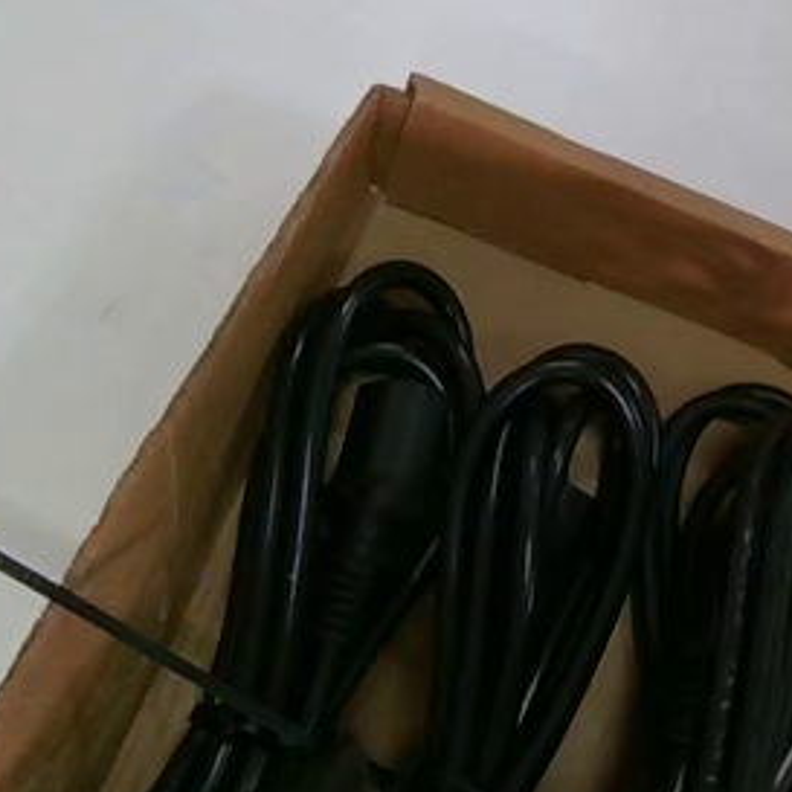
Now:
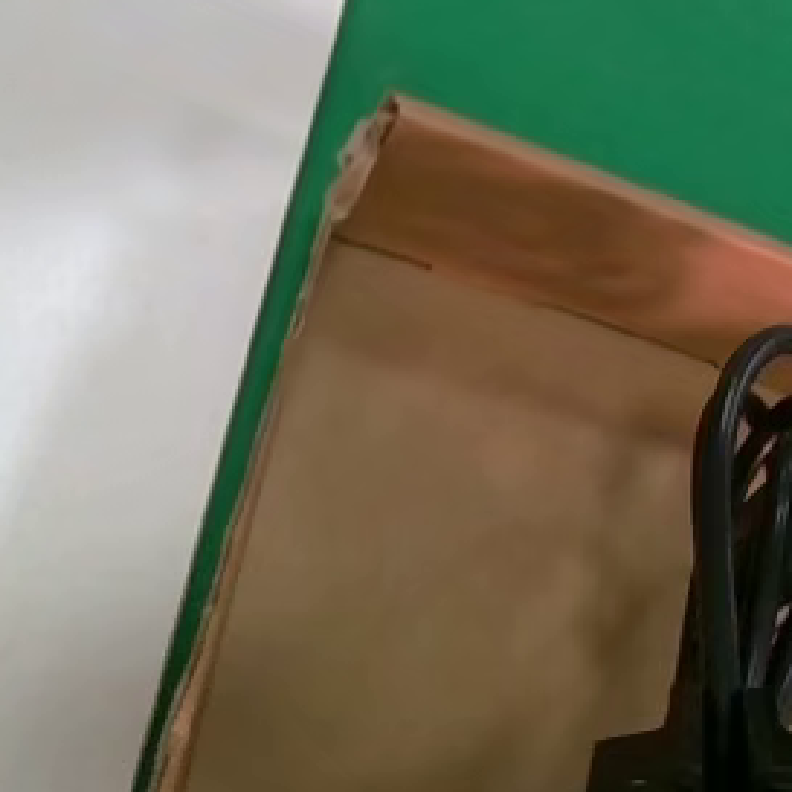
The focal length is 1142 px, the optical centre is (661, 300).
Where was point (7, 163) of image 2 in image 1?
out of view
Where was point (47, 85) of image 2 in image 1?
out of view
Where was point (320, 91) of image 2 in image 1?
out of view
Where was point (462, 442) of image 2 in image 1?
out of view
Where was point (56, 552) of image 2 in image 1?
out of view
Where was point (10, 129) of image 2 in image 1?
out of view
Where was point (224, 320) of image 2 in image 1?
out of view
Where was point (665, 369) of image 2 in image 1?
out of view
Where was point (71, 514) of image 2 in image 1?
out of view
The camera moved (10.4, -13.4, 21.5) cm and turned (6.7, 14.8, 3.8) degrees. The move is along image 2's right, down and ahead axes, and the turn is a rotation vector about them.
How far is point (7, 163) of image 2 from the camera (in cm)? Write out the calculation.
In image 1: out of view, so can't triangulate
Depth ≈ 24.8 cm
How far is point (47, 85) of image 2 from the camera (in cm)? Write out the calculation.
In image 1: out of view, so can't triangulate
Depth ≈ 26.2 cm
